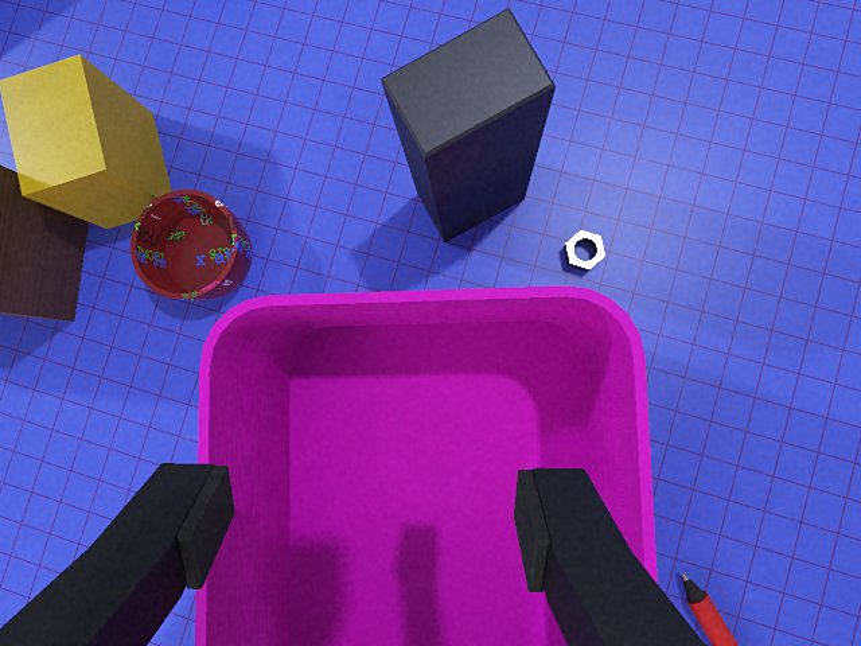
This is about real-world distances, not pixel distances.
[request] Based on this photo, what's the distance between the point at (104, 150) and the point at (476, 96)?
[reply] 0.130m.
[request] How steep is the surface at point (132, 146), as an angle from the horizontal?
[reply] 90°.
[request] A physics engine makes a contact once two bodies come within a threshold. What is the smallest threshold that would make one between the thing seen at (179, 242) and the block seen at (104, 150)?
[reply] 0.005m.
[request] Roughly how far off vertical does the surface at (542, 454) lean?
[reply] 90°.
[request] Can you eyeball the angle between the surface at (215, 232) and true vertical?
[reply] 90°.
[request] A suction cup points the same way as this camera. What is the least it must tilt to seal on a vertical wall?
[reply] 83°.
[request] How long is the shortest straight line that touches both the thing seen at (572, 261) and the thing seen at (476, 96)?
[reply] 0.023m.
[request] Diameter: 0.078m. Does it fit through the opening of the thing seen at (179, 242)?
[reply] No.
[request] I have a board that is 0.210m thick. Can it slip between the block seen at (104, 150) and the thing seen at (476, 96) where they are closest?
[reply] No.
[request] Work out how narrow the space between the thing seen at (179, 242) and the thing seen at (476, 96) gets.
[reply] 0.065m.
